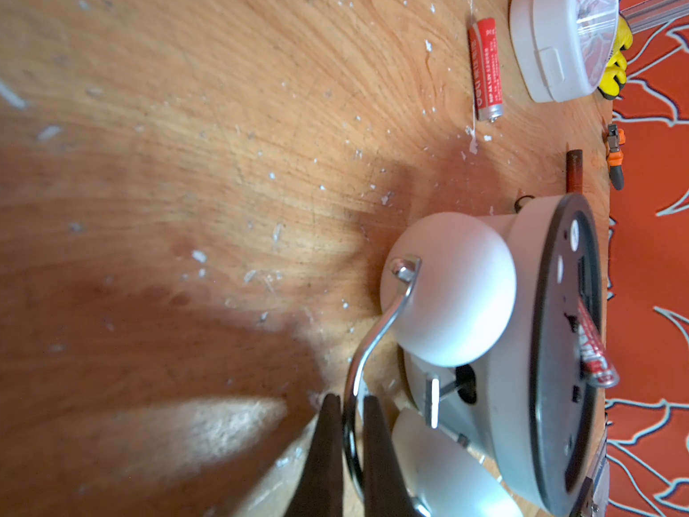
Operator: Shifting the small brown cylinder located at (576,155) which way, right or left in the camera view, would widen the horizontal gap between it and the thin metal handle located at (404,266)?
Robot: right
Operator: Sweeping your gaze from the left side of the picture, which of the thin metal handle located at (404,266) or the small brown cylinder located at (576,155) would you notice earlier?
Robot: the thin metal handle
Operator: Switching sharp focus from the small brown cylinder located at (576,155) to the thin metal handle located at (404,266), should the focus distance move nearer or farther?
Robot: nearer
